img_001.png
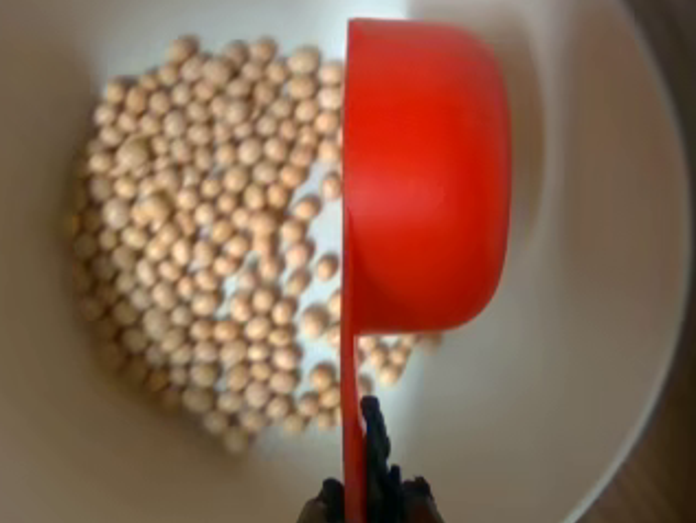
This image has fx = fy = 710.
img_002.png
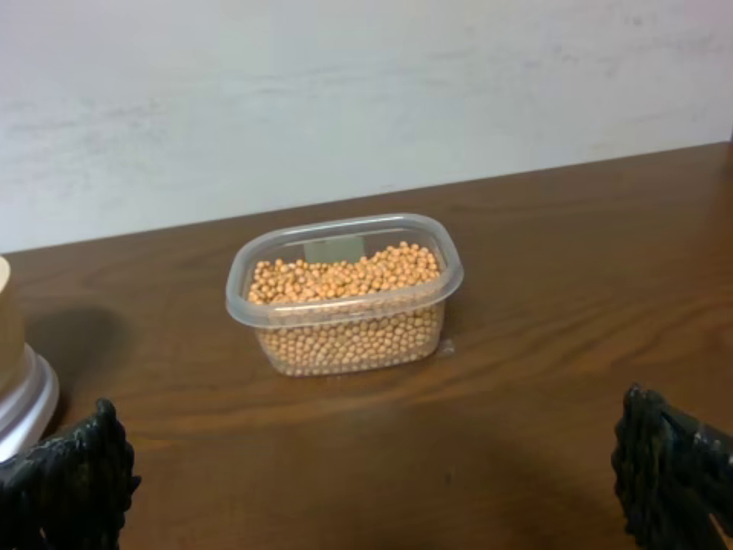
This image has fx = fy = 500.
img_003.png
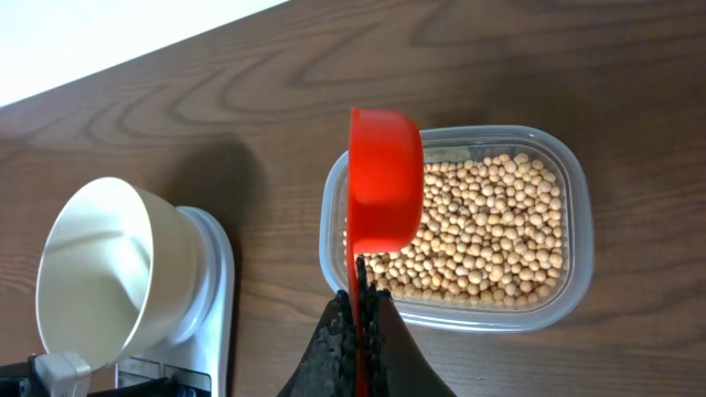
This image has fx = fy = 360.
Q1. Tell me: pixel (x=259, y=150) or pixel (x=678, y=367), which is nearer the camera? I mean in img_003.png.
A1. Pixel (x=678, y=367)

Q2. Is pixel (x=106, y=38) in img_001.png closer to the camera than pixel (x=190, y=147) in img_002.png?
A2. Yes

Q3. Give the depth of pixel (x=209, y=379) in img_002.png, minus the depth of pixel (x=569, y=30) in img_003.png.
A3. 0.09 metres

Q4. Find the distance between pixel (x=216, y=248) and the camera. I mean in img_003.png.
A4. About 0.35 metres

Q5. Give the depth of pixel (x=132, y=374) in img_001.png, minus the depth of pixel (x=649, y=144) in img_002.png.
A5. -0.43 metres

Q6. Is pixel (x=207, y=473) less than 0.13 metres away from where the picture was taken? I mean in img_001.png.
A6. No

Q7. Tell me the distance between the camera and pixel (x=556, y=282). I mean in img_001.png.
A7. About 0.19 metres

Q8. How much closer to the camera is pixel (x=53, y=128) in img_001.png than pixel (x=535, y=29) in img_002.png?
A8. 0.36 metres

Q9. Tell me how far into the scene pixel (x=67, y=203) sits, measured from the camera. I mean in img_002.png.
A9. About 0.58 metres

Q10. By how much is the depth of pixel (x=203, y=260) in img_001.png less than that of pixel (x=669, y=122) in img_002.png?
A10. 0.42 metres

